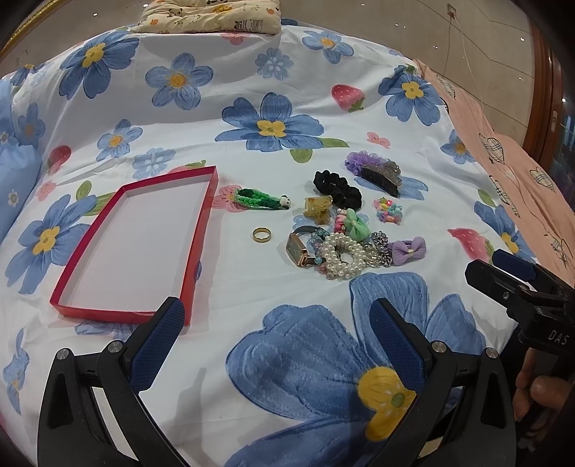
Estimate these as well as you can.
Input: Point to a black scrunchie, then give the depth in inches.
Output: (338, 189), 13.0 inches
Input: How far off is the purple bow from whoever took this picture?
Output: 9.1 inches
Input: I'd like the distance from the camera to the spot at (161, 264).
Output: 9.6 inches
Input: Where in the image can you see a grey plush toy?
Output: I can't tell, because I don't see any grey plush toy.
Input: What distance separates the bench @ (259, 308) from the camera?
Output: I'd need a view that shows the bench, and this one doesn't.
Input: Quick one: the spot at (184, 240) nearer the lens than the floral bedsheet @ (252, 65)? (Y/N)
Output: Y
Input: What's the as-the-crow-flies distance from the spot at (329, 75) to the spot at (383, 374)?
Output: 29.1 inches
